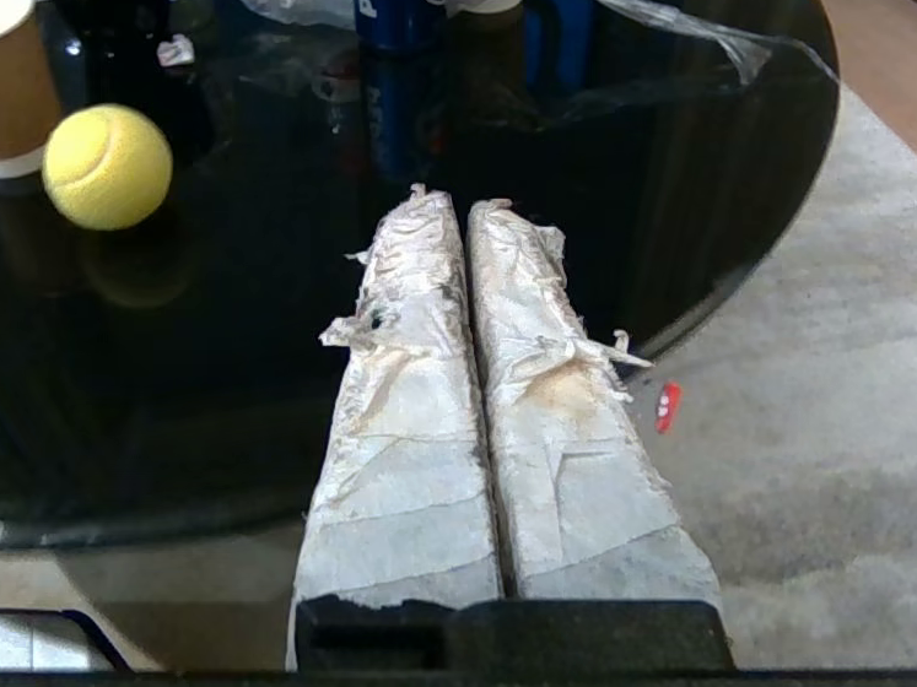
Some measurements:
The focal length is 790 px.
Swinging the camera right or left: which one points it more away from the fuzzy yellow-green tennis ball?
right
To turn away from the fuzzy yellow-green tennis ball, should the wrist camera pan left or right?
right
